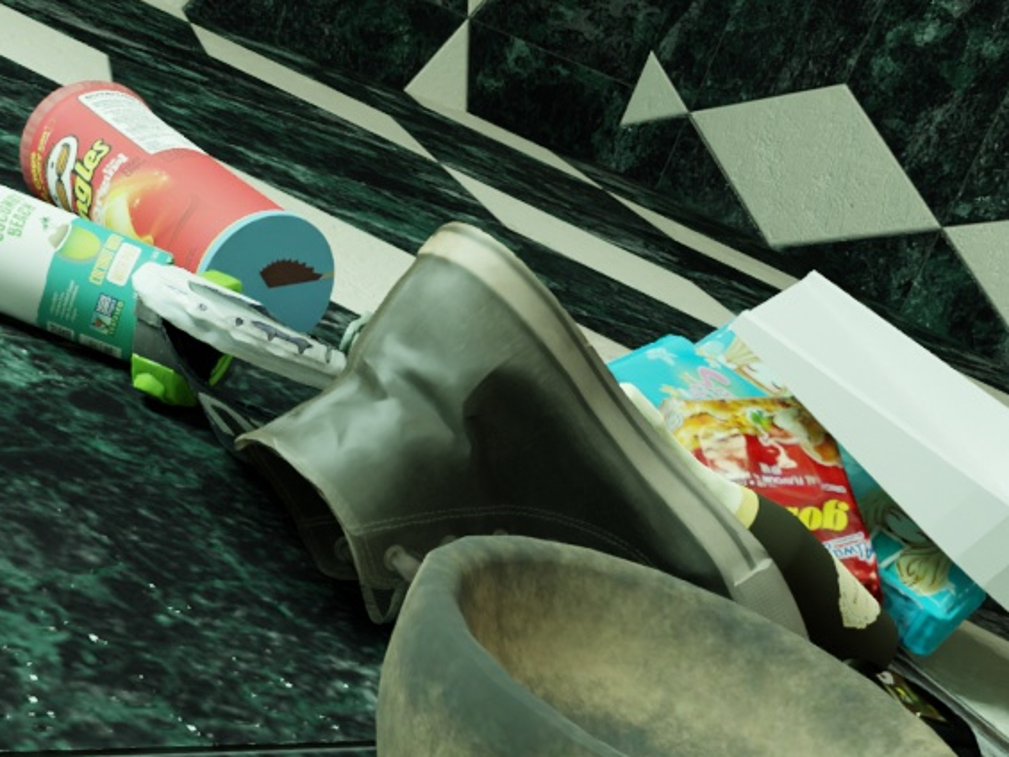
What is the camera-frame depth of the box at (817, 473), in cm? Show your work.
Edge pixels: (659, 339), (953, 631)
Actual size parallel to the image plane ≈ 22.8 cm
Size in the image = sqrt((953 - 659)^2 + (631 - 339)^2) = 414 px
Focal length ≈ 1640 px
Depth = focal length * actual size / size in the image = 1640 * 22.8 / 414 = 90.3 cm
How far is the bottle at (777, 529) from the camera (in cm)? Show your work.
Edge pixels: (633, 387), (885, 668)
Actual size parallel to the image plane ≈ 15.9 cm
Size in the image = sqrt((885 - 633)^2 + (668 - 387)^2) = 377 px
Depth = focal length * actual size / size in the image = 1640 * 15.9 / 377 = 69.2 cm
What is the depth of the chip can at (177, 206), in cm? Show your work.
Edge pixels: (29, 116), (335, 274)
Actual size parallel to the image plane ≈ 19.2 cm
Size in the image = sqrt((335 - 29)^2 + (274 - 116)^2) = 344 px
Depth = focal length * actual size / size in the image = 1640 * 19.2 / 344 = 91.5 cm
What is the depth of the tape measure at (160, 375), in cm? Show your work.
Edge pixels: (241, 281), (144, 395)
Actual size parallel to the image plane ≈ 6.7 cm
Size in the image = sqrt((241 - 144)^2 + (395 - 281)^2) = 150 px
Depth = focal length * actual size / size in the image = 1640 * 6.7 / 150 = 73.3 cm
